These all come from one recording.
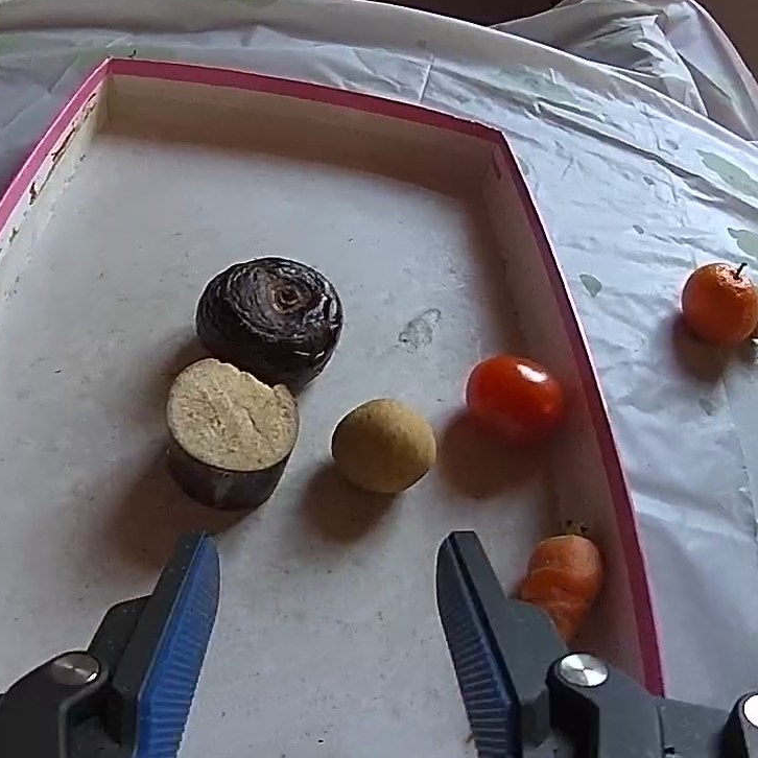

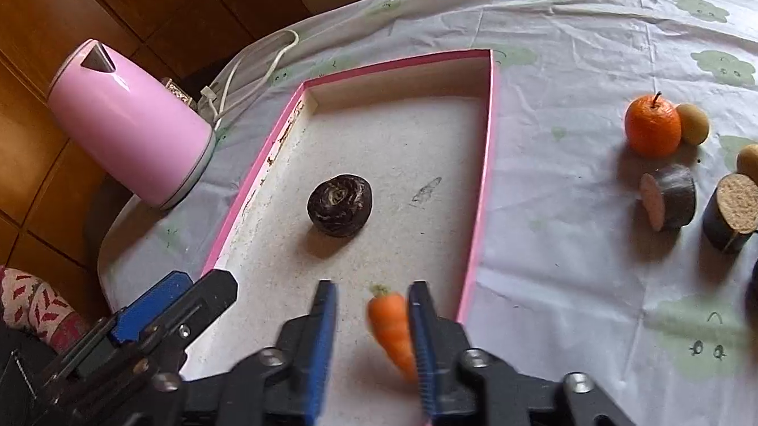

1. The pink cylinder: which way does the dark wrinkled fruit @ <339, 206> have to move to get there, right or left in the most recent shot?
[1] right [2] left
[2]
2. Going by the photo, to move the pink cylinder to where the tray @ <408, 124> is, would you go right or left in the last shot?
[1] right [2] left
[1]
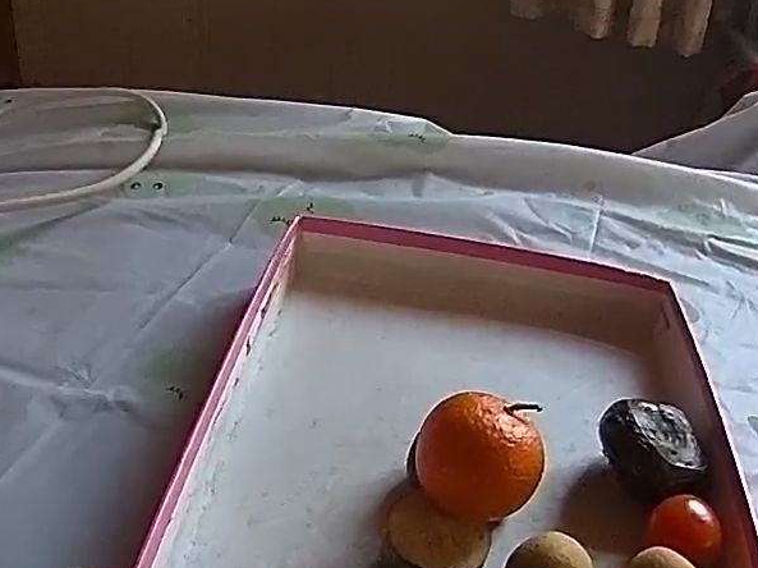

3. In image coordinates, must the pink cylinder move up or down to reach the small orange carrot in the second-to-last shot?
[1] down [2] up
[1]
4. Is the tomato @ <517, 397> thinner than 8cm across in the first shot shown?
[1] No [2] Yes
[2]
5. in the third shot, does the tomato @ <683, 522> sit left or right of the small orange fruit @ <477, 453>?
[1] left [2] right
[2]
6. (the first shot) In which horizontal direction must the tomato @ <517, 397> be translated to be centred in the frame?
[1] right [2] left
[2]
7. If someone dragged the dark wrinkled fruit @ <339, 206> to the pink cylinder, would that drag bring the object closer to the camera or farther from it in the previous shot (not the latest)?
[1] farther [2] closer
[1]
